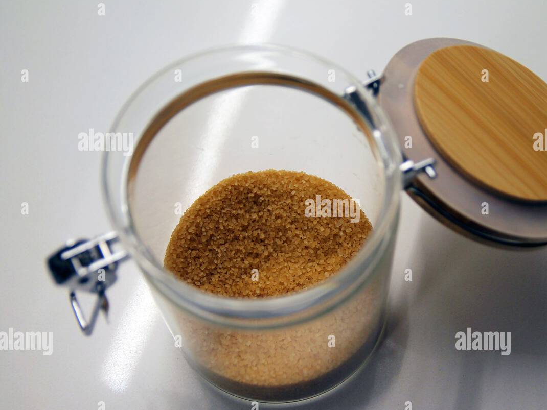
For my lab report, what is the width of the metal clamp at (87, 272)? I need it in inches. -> 0.9 inches
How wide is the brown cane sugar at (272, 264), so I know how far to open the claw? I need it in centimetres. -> 9.0 centimetres
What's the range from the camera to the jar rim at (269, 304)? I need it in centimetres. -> 29.8 centimetres
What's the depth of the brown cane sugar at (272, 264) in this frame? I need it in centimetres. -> 36.3 centimetres
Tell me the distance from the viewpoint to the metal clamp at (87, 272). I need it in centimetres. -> 31.2 centimetres
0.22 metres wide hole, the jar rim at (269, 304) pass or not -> Yes
